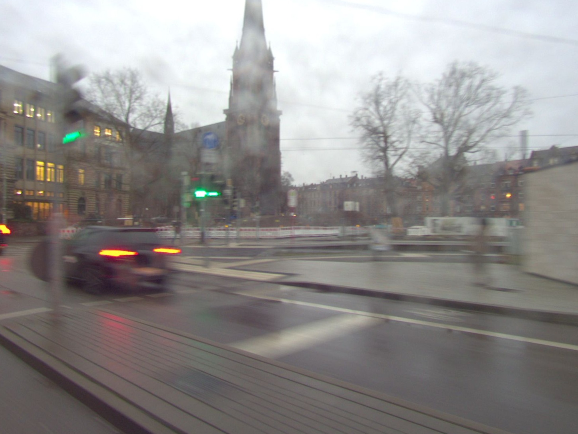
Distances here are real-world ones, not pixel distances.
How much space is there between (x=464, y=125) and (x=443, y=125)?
274cm

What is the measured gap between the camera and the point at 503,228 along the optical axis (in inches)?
1364

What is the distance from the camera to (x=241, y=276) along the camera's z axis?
11559mm

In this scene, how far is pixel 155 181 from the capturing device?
52.3m

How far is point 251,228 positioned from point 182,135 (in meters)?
21.2

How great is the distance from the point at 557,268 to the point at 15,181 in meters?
62.5

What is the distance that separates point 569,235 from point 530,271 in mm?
2180

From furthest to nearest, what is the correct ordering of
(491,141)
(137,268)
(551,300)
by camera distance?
(491,141) > (551,300) > (137,268)

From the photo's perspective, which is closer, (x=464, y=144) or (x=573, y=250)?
(x=573, y=250)

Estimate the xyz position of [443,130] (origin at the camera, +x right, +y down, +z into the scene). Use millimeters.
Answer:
(19449, -10602, 50690)

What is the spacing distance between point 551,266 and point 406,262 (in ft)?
14.3

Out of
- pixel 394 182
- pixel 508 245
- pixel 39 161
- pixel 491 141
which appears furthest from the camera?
pixel 39 161

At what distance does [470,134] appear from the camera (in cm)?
5143

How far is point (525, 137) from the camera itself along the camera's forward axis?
25.6 m

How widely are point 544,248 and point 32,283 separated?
1319cm

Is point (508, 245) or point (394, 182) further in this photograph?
point (394, 182)

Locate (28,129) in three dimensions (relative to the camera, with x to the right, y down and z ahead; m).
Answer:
(-37.29, -12.25, 55.69)

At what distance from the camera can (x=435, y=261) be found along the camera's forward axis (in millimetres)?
14288

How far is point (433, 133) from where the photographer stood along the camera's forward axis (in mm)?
54398

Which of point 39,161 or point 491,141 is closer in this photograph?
point 491,141

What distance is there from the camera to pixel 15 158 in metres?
53.6

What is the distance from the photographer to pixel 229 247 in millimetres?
25572

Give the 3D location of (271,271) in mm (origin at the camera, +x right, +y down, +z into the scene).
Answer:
(-562, 1649, 12356)
